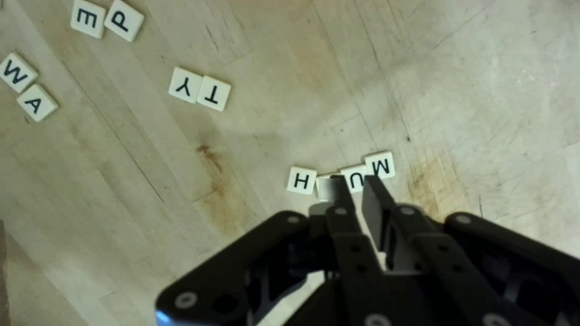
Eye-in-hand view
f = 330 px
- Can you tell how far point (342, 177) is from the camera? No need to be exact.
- 163 mm.
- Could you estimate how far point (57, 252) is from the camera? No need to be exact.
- 261 mm.
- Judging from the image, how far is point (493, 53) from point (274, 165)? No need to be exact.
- 160 mm.
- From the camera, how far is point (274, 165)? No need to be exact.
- 237 mm.
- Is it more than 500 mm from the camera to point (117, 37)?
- No.
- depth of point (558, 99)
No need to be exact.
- 221 mm.
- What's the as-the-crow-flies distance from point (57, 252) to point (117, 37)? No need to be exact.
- 174 mm.
